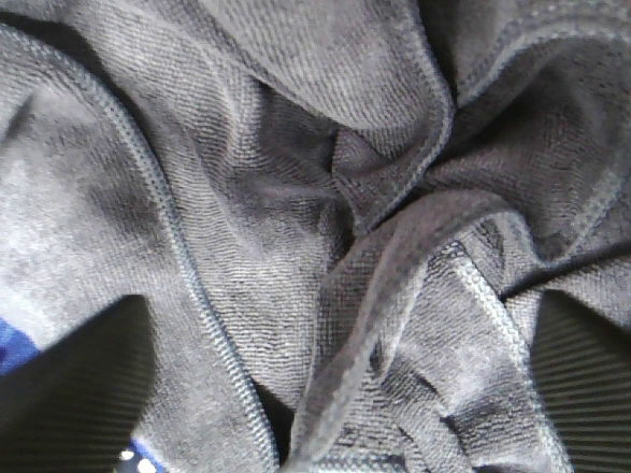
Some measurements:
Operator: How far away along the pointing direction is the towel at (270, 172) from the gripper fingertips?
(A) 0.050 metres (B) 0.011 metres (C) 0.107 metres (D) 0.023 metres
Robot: A
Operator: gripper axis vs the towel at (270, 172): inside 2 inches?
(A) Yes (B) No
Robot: A
